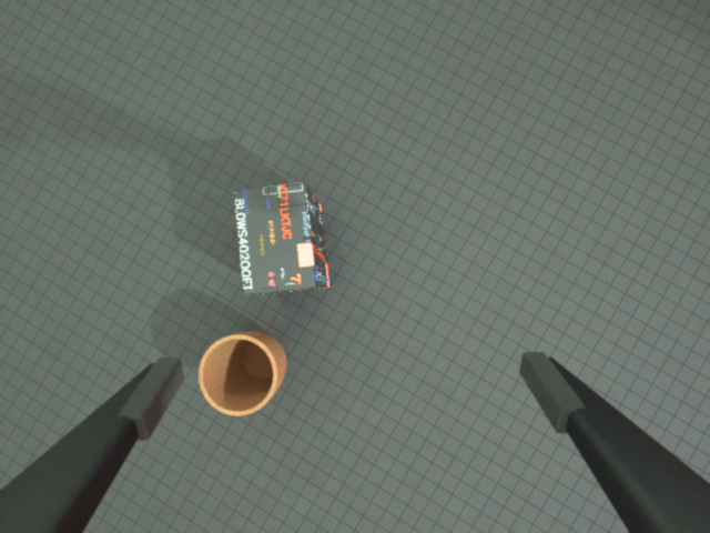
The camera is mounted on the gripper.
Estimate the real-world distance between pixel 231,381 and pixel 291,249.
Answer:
11.8 centimetres
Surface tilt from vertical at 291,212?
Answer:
90°
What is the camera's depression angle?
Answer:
86°
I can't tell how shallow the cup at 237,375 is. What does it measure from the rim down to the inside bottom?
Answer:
5.8 centimetres
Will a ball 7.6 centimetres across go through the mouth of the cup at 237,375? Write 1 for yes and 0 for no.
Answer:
0
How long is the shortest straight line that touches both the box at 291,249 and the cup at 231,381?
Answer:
2.6 centimetres
